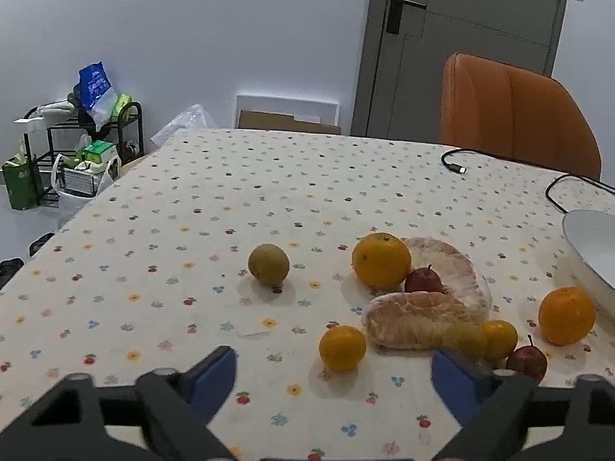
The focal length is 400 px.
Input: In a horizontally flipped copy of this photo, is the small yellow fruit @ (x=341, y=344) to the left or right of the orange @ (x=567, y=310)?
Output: right
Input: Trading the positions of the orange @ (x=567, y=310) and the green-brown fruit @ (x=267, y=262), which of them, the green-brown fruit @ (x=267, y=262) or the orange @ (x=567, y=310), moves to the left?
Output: the orange
